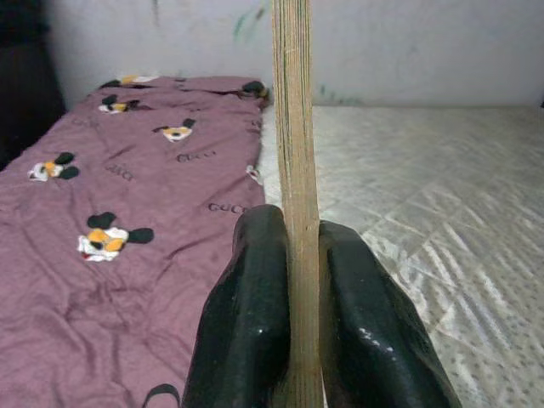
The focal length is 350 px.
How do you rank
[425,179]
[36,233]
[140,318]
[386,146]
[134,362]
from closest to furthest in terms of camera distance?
[134,362] < [140,318] < [36,233] < [425,179] < [386,146]

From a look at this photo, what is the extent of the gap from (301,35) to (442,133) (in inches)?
46.27

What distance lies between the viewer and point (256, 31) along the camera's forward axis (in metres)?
1.21

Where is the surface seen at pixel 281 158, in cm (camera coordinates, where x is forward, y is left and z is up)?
(9.3, -0.2, 1.2)

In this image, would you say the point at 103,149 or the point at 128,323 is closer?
the point at 128,323

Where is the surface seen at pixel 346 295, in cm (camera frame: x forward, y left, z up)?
(6.4, -1.4, -1.7)

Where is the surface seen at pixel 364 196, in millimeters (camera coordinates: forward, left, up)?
(778, -207, 11)

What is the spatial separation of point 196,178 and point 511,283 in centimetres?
63.9

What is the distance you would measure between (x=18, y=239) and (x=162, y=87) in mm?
749

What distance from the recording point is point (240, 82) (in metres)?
1.21

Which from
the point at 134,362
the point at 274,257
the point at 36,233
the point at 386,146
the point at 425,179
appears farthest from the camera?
the point at 386,146

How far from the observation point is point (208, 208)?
688 millimetres

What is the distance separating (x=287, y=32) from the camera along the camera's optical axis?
0.309 feet

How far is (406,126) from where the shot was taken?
1165mm

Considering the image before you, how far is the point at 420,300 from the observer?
53.3 cm

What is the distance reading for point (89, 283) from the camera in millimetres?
529

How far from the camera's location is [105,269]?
556 mm

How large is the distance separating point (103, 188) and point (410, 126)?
37.94 inches

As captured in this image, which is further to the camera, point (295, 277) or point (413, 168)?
point (413, 168)

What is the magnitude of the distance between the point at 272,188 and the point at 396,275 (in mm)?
349

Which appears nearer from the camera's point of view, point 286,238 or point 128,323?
point 286,238

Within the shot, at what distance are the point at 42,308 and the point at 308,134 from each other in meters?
0.54

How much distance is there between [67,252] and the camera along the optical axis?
586 mm
